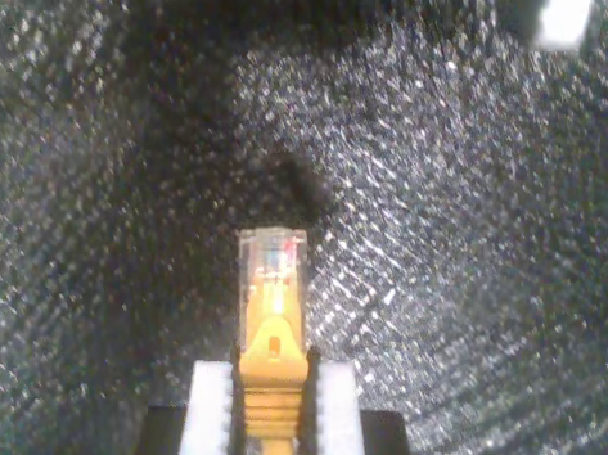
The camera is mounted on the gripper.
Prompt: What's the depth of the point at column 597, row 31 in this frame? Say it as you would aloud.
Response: Four hundred thirty-three millimetres.

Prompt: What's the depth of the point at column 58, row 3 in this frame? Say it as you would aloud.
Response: Four hundred twenty-four millimetres.

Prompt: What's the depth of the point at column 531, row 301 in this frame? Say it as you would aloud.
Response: Four hundred thirty-two millimetres.

